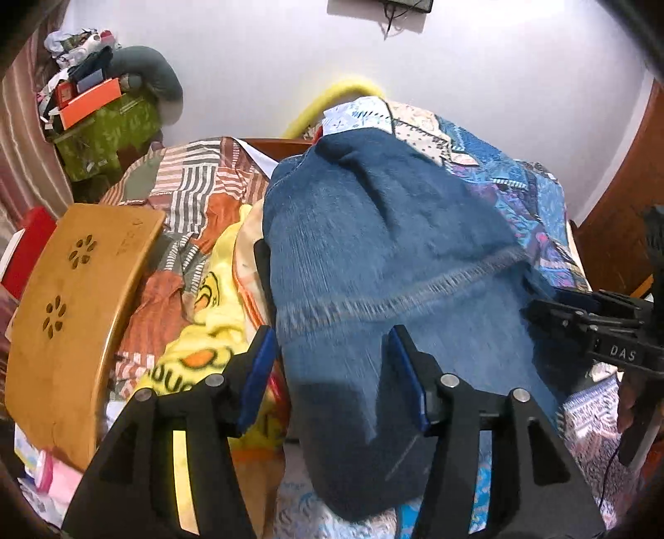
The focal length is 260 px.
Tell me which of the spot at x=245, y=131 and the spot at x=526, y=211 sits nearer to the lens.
the spot at x=526, y=211
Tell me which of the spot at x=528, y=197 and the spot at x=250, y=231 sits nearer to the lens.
the spot at x=250, y=231
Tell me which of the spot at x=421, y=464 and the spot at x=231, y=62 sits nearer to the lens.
the spot at x=421, y=464
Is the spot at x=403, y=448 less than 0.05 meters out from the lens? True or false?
false
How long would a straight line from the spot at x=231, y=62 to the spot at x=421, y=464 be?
1.296 meters
